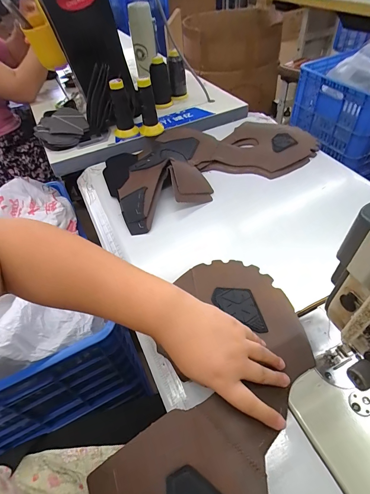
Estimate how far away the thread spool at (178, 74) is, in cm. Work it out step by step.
Edges: (173, 50), (181, 98)
Actual size ≈ 14.1 cm
Size in the image = √((181 − 173)² + (98 − 50)²) = 49 px
Focal length ≈ 290 px
Distance = focal length × actual size / size in the image = 290 × 14.1 / 49 = 83.4 cm
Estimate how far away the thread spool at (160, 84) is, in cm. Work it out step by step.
Edges: (155, 56), (165, 107)
Actual size ≈ 14.5 cm
Size in the image = √((165 − 155)² + (107 − 56)²) = 52 px
Distance = focal length × actual size / size in the image = 290 × 14.5 / 52 = 80.9 cm
